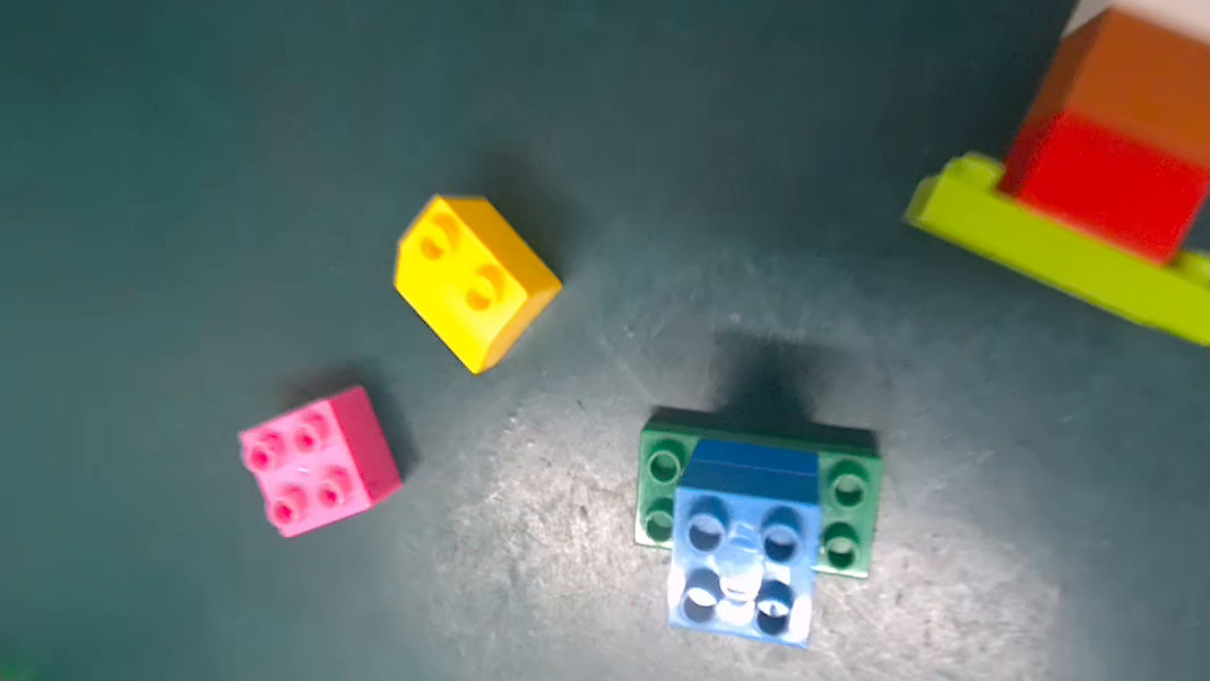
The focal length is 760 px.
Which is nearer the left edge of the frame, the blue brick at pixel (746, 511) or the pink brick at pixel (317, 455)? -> The pink brick
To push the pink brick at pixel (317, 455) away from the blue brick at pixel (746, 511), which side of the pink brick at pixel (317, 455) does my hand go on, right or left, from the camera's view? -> Right
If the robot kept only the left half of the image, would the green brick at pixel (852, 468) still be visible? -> No
